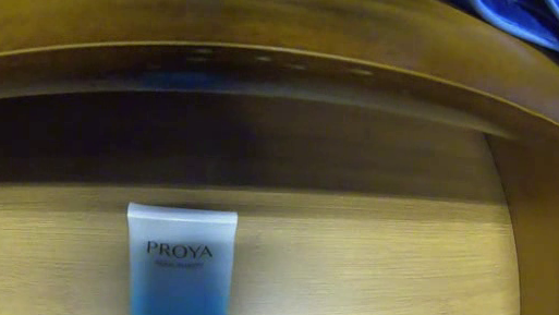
> I want to know how far pixel (405, 217) is from the camera.
A. 12.2 cm B. 18.8 cm C. 5.1 cm D. 7.9 cm
B. 18.8 cm
> Camera distance of pixel (372, 279)?
A. 8.0 cm B. 16.6 cm C. 3.9 cm
B. 16.6 cm
> Give me the direct distance from pixel (180, 117) to pixel (43, 251).
A. 10.1 cm B. 94.9 cm C. 21.3 cm D. 45.0 cm
A. 10.1 cm
> Determine whether pixel (180, 117) or pixel (68, 184) is closer to the camera.
A. pixel (180, 117) B. pixel (68, 184)
B. pixel (68, 184)
> the depth at pixel (62, 207)?
A. 14.0 cm B. 5.2 cm C. 8.5 cm D. 3.1 cm
A. 14.0 cm
> Please report the distance between the lens and pixel (121, 197).
A. 15.0 cm B. 8.2 cm C. 4.5 cm
A. 15.0 cm
> In this picture, how far from the camera is pixel (43, 251)?
A. 21.2 cm B. 57.1 cm C. 12.9 cm D. 34.8 cm
C. 12.9 cm
